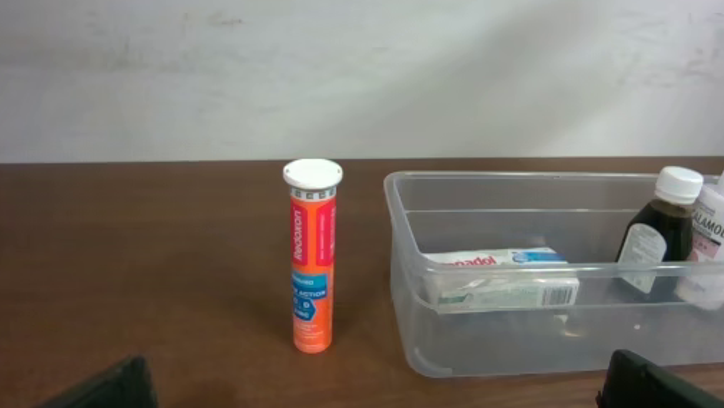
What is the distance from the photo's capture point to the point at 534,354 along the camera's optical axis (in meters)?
0.310

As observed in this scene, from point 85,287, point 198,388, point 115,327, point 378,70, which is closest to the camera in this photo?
point 198,388

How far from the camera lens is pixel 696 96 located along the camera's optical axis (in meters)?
0.694

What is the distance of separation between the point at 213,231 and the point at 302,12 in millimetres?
278

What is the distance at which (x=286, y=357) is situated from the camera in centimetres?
32.3

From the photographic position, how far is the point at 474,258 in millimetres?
371

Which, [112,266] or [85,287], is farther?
[112,266]

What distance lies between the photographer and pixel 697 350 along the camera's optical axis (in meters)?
0.323

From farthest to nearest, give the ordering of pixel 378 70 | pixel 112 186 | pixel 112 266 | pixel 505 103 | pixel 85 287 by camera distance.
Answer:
pixel 505 103, pixel 378 70, pixel 112 186, pixel 112 266, pixel 85 287

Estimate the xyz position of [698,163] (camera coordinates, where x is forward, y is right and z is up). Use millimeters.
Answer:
(712, 538, 64)

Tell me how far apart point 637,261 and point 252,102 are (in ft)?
1.509

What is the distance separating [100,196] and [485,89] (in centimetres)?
49.0

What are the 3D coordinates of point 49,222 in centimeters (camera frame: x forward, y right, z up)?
(46.2, -30.3, -1.8)

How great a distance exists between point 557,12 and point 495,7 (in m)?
0.088

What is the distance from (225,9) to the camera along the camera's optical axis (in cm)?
53.8

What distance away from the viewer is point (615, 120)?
69.0 cm

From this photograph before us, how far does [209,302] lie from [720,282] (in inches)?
14.24

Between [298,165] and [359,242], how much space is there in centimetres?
19.5

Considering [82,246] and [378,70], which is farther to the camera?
[378,70]

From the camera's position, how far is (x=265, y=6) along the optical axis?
0.542 metres

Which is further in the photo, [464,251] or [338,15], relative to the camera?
[338,15]

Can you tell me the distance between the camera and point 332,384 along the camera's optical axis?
0.305m

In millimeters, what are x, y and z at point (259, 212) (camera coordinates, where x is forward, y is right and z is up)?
(501, -108, -9)
